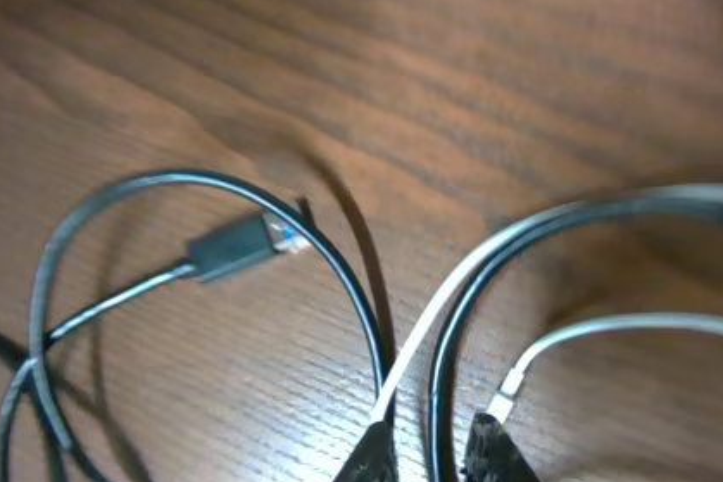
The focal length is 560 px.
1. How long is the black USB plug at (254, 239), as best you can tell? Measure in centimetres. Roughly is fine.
Probably 4 cm.
